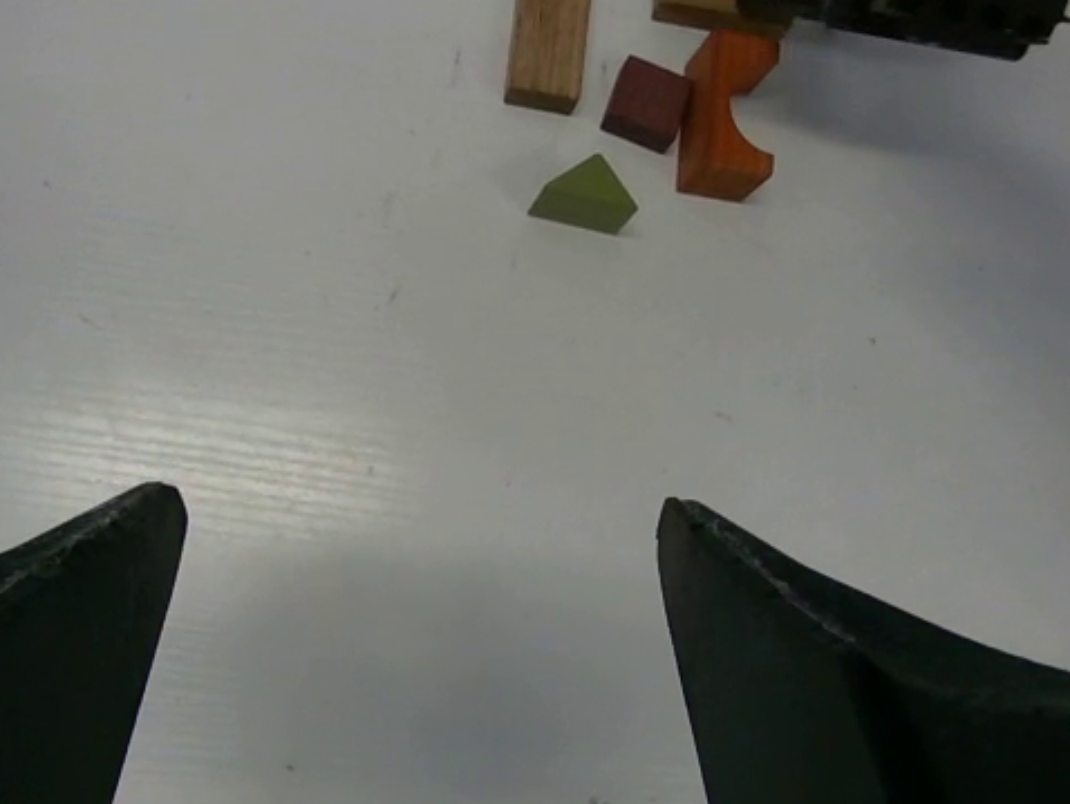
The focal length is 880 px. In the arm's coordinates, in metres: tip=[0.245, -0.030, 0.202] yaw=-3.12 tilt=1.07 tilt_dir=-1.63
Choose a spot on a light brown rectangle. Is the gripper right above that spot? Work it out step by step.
Light brown rectangle: pixel (551, 3)
Spot straight below the gripper: (360, 548)
Gap right in the image ≈ 0.071 m
Gap up in the image ≈ 0.222 m
Image right, in the arm's axes = (cos(yaw), sin(yaw)) = (cos(-3.12), sin(-3.12)) = (-1.000, -0.022)
Image up, in the arm's axes = (-sin(yaw), cos(yaw)) = (0.022, -1.000)
Move = gap right × image right + gap up × image up = 0.071 × (-1.000, -0.022) + 0.222 × (0.022, -1.000) = (-0.066, -0.224) m
Goal = tip + move = (0.245, -0.030) + (-0.066, -0.224) = (0.179, -0.254) m
Distance to move = √((-0.066)² + (-0.224)²) = 0.234 m
Lined up (within 0.02 m)? 0.234 ≥ 0.02, so no
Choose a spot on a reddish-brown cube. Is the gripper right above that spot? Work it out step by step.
Reddish-brown cube: pixel (652, 92)
Spot straight below the gripper: (360, 548)
Gap right in the image ≈ 0.113 m
Gap up in the image ≈ 0.186 m
Image right, in the arm's axes = (cos(yaw), sin(yaw)) = (cos(-3.12), sin(-3.12)) = (-1.000, -0.022)
Image up, in the arm's axes = (-sin(yaw), cos(yaw)) = (0.022, -1.000)
Move = gap right × image right + gap up × image up = 0.113 × (-1.000, -0.022) + 0.186 × (0.022, -1.000) = (-0.109, -0.188) m
Goal = tip + move = (0.245, -0.030) + (-0.109, -0.188) = (0.136, -0.218) m
Distance to move = √((-0.109)² + (-0.188)²) = 0.217 m
Lined up (within 0.02 m)? 0.217 ≥ 0.02, so no
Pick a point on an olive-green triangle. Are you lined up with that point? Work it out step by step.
Olive-green triangle: pixel (587, 198)
Spot straight below the gripper: (360, 548)
Gap right in the image ≈ 0.081 m
Gap up in the image ≈ 0.132 m
Image right, in the arm's axes = (cos(yaw), sin(yaw)) = (cos(-3.12), sin(-3.12)) = (-1.000, -0.022)
Image up, in the arm's axes = (-sin(yaw), cos(yaw)) = (0.022, -1.000)
Move = gap right × image right + gap up × image up = 0.081 × (-1.000, -0.022) + 0.132 × (0.022, -1.000) = (-0.078, -0.134) m
Goal = tip + move = (0.245, -0.030) + (-0.078, -0.134) = (0.167, -0.164) m
Distance to move = √((-0.078)² + (-0.134)²) = 0.155 m
Lined up (within 0.02 m)? 0.155 ≥ 0.02, so no
